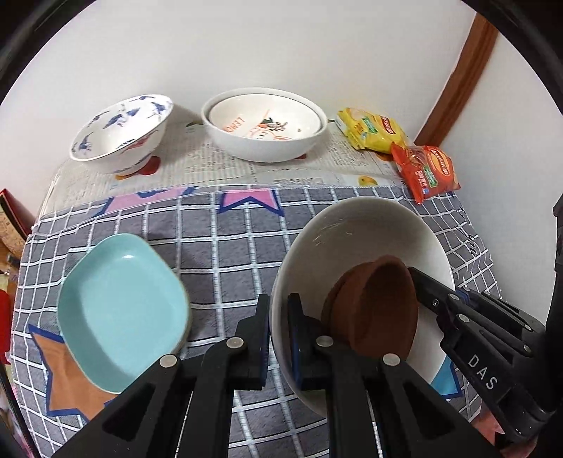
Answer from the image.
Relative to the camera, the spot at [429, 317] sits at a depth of 0.116 m.
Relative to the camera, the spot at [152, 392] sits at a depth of 0.051 m.
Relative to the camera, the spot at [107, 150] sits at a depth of 0.266 m.
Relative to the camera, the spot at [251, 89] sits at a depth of 0.329 m.
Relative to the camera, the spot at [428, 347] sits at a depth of 0.106 m.
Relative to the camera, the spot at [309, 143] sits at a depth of 0.274 m.
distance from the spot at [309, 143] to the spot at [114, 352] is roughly 0.347 m
